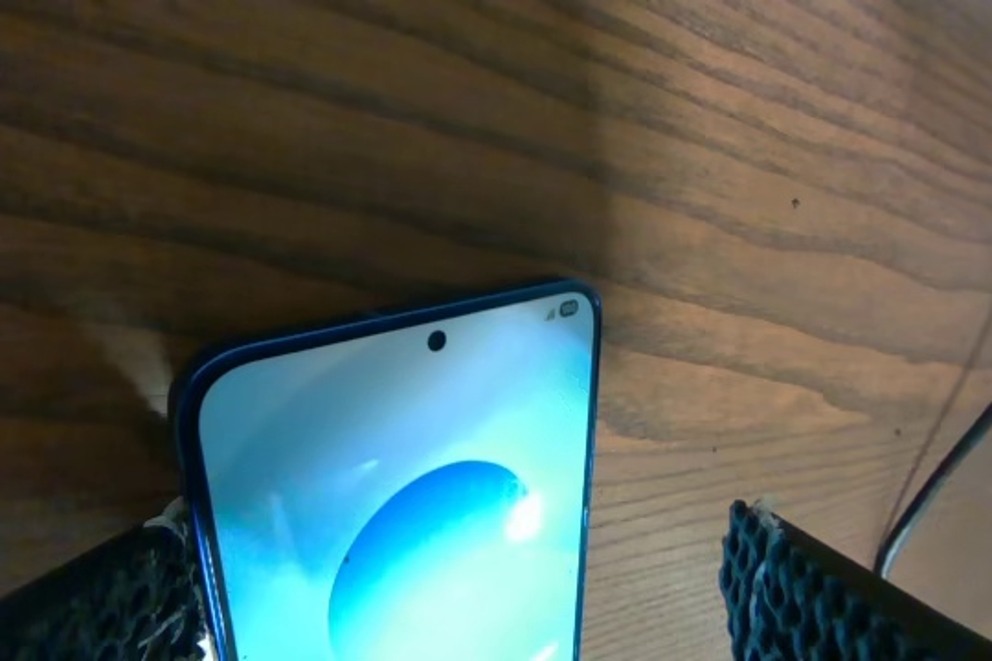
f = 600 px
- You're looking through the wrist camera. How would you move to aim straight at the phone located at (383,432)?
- 0.6 inches to the left; 0.6 inches up.
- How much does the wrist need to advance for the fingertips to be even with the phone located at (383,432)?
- 0.4 inches.
